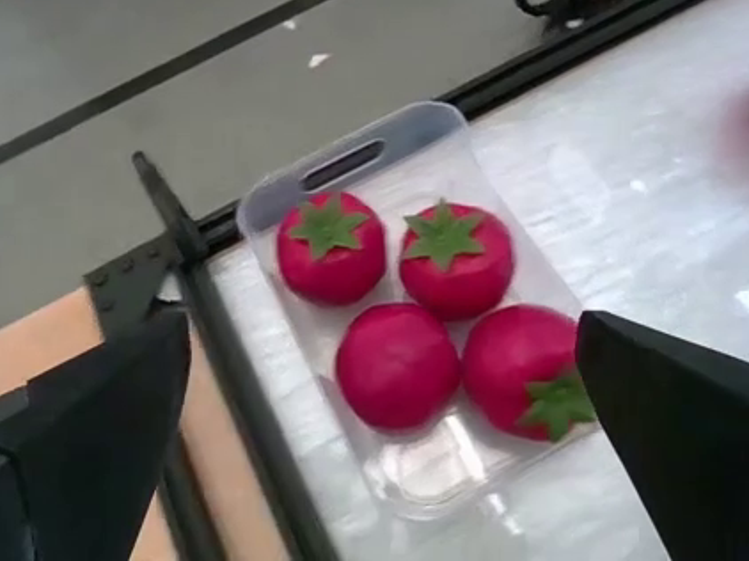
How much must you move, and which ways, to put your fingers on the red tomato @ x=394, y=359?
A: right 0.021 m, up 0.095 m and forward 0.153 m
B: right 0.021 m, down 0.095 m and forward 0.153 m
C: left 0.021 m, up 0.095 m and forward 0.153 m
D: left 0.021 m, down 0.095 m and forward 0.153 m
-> B: right 0.021 m, down 0.095 m and forward 0.153 m
